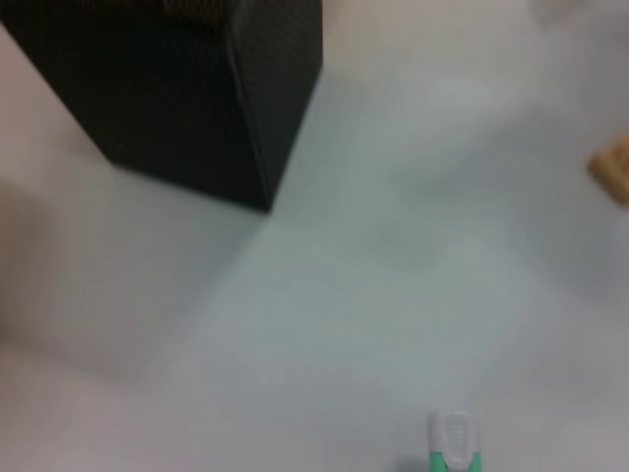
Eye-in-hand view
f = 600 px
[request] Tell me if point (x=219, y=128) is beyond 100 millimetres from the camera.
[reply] yes
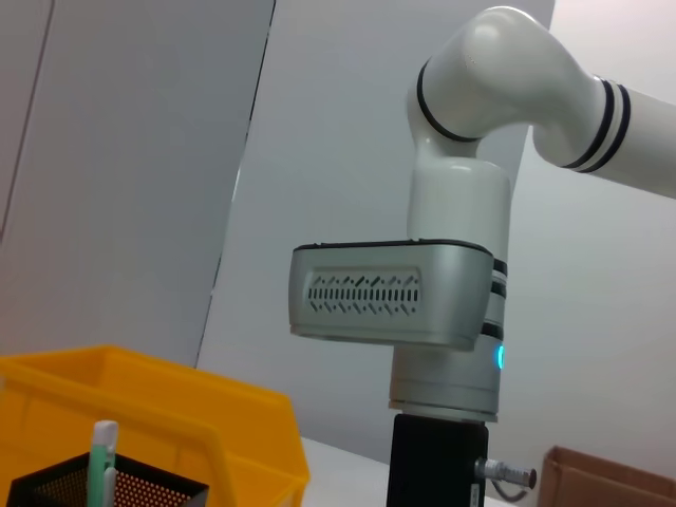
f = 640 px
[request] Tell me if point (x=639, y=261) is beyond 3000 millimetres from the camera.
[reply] no
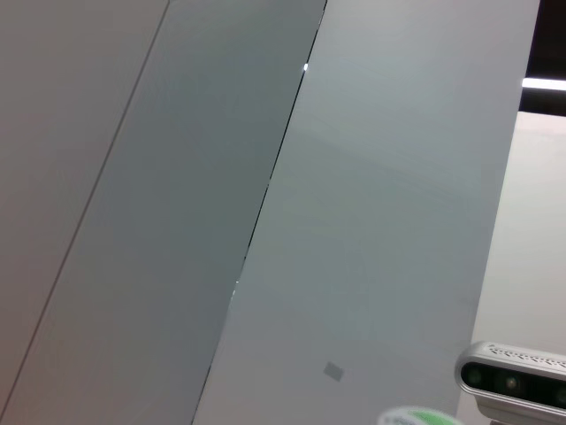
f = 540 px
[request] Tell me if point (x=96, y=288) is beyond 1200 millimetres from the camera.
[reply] no
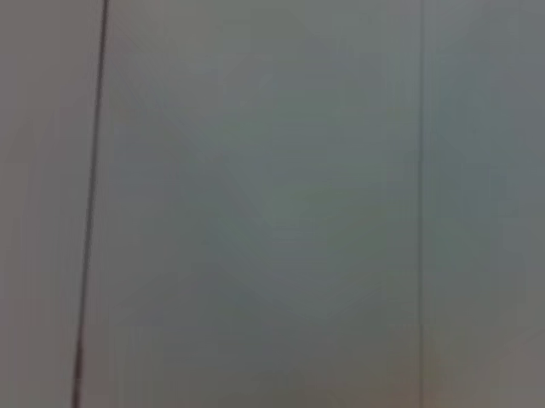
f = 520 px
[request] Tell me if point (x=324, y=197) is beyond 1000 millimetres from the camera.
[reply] no
